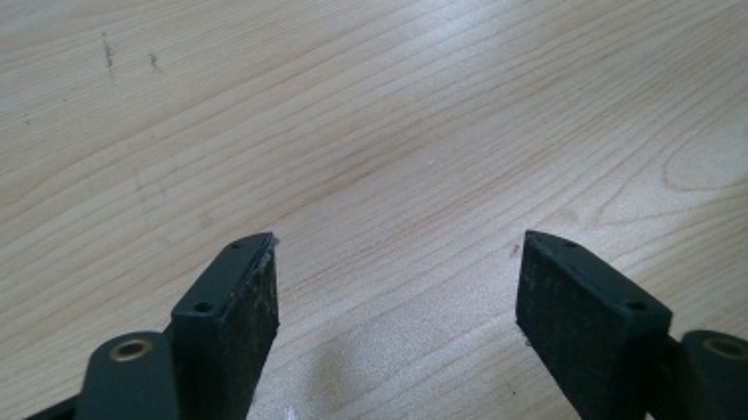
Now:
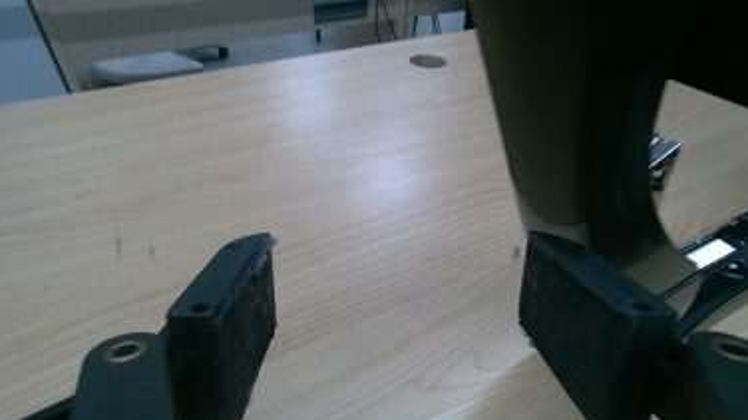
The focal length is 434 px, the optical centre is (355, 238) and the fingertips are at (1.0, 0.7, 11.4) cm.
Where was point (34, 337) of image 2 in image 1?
[22, 185]
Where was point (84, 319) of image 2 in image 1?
[79, 157]
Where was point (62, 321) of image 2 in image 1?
[52, 163]
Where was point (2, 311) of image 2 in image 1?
out of view
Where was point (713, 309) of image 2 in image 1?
out of view
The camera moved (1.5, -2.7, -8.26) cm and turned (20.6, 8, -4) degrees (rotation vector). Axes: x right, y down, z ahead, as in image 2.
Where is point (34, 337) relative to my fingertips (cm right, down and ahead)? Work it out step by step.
Match in image 1: (22, 185)
Lens distortion: small
With the camera's turn undone = (22, 185) rotated by (-20.6, -8, 4) degrees = (-92, 318)
Shift in x = -92 - 34 = -126 px
Pixels from centre = -92 - 355 = -447 px
Depth = (focal length * move right - pixels from centre * move ahead) / shift = (434 * 1.5 - (-447) * (-8.26)) / (-126) = (651 - 3692.22) / (-126) = -3041.22 / (-126) = 24.1 cm
Right of the camera: about -18.0 cm
Down from the camera: about 5.6 cm
Offset = (right, down, depth) - fingertips = (-18.0, 5.6, 24.1) - (1.0, 0.7, 11.4) = (-19.0, 4.9, 12.7) cm
Between the fingers? no
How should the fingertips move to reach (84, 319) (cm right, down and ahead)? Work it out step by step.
Match in image 1: (79, 157)
Lens distortion: small
With the camera's turn undone = (79, 157) rotated by (-20.6, -8, 4) degrees = (-10, 291)
Shift in x = -10 - 84 = -94 px
Pixels from centre = -10 - 355 = -365 px
Depth = (focal length * move right - pixels from centre * move ahead) / shift = (434 * 1.5 - (-365) * (-8.26)) / (-94) = (651 - 3014.9) / (-94) = -2363.9 / (-94) = 25.1 cm
Right of the camera = (x - centre x) * depth / focal length = (84 - 355) * 25.1 / 434 = -15.7 cm
Down from the camera = (y - centre y) * depth / focal length = (319 - 238) * 25.1 / 434 = 4.7 cm
Offset = (right, down, depth) - fingertips = (-15.7, 4.7, 25.1) - (1.0, 0.7, 11.4) = (-16.7, 4.0, 13.7) cm
Between the fingers? no
